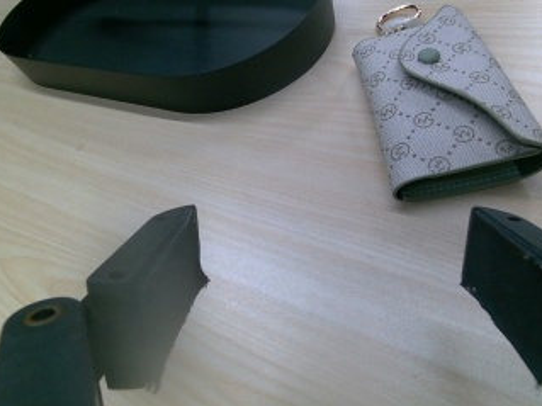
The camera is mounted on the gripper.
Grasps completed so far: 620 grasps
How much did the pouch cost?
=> Can't tell from the photo.
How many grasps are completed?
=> 620 grasps have been completed so far.
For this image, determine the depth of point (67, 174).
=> 241 mm
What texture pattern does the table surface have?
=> Woodgrain
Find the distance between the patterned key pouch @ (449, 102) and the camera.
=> 160 mm
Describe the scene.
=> A patterned pouch with a metal ring and a dark tray with rounded ends sit on a light wooden surface. The dark jaws of a gripper are open in the foreground, with nothing between them.
